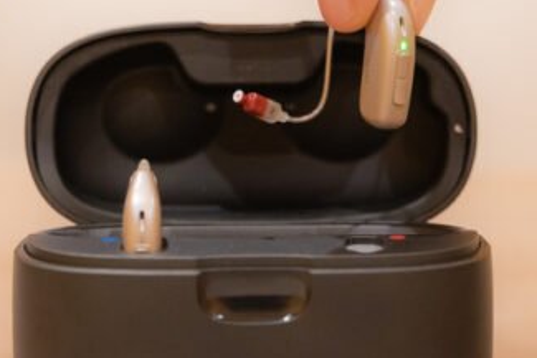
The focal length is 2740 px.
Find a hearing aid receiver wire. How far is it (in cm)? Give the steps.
Pixel: (276, 109)
Opposite edges: (248, 114), (332, 63)
Apparent size = √((332 − 248)² + (114 − 63)²) = 98 px
True size ≈ 1.9 cm
Depth = focal length × true size ÷ apparent size = 2740 × 1.9 ÷ 98 = 53.1 cm
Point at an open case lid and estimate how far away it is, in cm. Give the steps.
Pixel: (235, 146)
Opposite edges: (27, 116), (473, 142)
Apparent size = √((473 − 27)² + (142 − 116)²) = 447 px
True size ≈ 9.2 cm
Depth = focal length × true size ÷ apparent size = 2740 × 9.2 ÷ 447 = 56.4 cm
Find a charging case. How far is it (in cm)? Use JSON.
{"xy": [251, 286], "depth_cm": 50.3}
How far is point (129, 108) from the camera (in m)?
0.560
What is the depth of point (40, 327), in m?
0.505
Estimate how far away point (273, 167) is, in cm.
56.4
